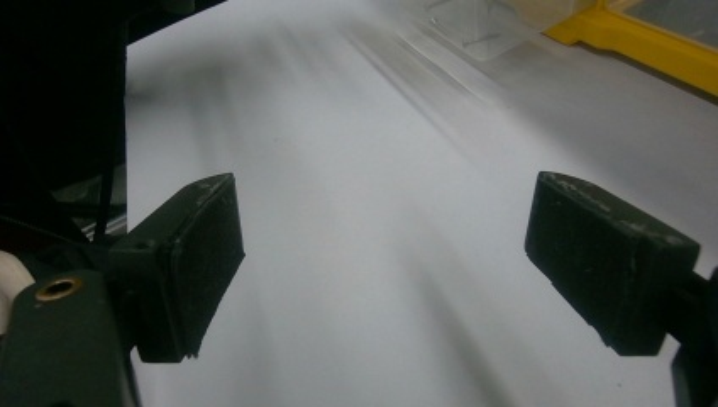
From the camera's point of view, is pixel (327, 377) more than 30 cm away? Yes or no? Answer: no
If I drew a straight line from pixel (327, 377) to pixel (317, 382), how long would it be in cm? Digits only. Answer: 0.5
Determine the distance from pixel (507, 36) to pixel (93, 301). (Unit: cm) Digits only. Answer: 24.7
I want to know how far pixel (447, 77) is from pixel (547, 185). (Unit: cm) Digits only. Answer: 20.3
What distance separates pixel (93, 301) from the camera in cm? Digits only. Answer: 6.4
